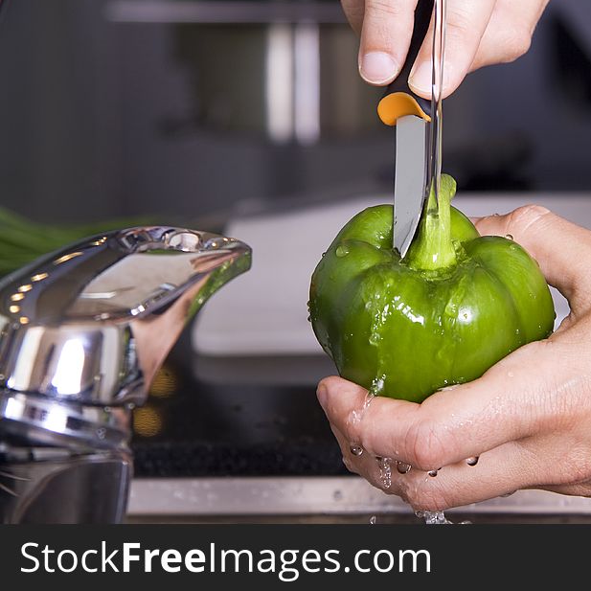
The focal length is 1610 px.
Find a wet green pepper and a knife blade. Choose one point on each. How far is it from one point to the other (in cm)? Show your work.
Wet green pepper: pixel (425, 302), depth ~ 56.4 cm
Knife blade: pixel (410, 179), depth ~ 58.3 cm
Difference across the image ~ 4.4 cm
Depth difference = 58.3 - 56.4 = 1.9 cm
Total distance = sqrt(difference across the image**2 + depth difference**2) = sqrt(4.4**2 + 1.9**2) = 4.8 cm
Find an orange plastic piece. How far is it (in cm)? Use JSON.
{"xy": [399, 108], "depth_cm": 57.6}
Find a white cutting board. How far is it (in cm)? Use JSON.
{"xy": [312, 232], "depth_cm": 95.9}
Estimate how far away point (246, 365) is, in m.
0.754
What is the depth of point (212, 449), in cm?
65.8
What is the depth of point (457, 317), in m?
0.562
